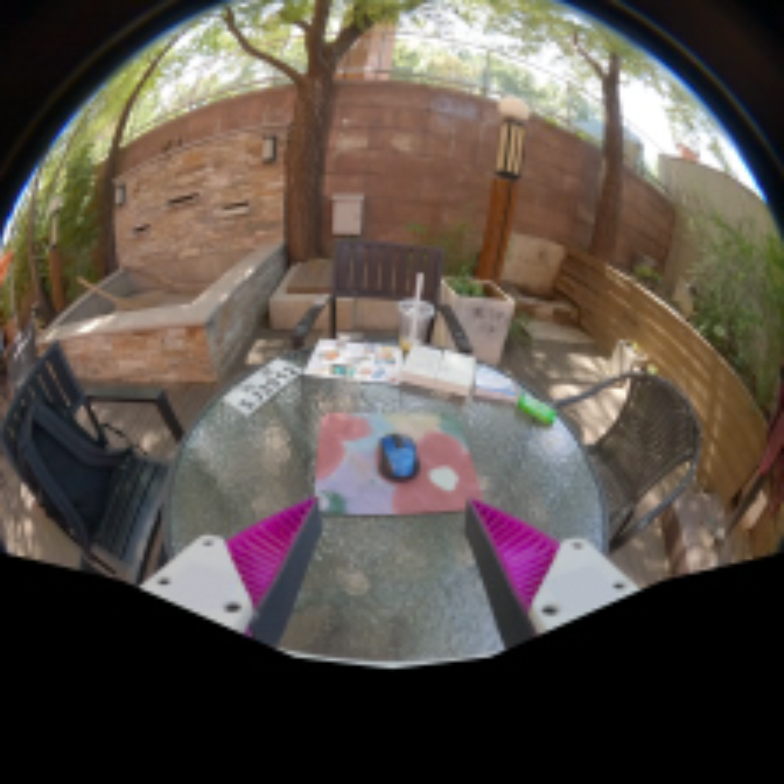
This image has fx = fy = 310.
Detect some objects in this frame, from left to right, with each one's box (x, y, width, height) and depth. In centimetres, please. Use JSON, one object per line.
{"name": "patio chair", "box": [294, 242, 178, 112], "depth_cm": 126.8}
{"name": "sticker sheet", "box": [304, 340, 98, 45], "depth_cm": 70.0}
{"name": "floral mouse pad", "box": [315, 413, 165, 101], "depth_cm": 44.9}
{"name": "blue computer mouse", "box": [378, 434, 42, 49], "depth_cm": 45.5}
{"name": "clear plastic cup", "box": [399, 298, 35, 56], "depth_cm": 68.3}
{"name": "open book", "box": [399, 346, 77, 50], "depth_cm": 65.7}
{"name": "stone planter", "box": [434, 280, 80, 84], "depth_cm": 181.9}
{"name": "lamp post", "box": [476, 98, 52, 186], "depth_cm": 190.6}
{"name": "green marker", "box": [518, 392, 38, 35], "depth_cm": 60.8}

